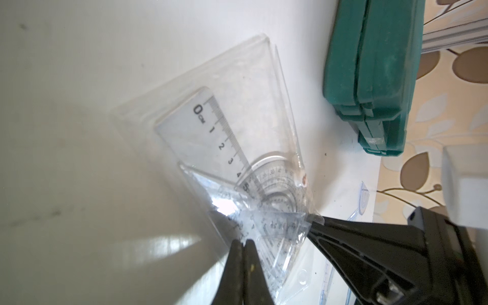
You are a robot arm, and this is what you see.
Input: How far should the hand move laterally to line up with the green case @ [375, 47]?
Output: Right by 10.0 centimeters.
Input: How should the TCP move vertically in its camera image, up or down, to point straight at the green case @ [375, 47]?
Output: Up.
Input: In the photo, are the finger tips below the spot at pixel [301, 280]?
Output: No.
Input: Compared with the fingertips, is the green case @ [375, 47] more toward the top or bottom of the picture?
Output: Top.
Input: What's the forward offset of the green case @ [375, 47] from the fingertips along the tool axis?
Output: 8.6 centimeters.
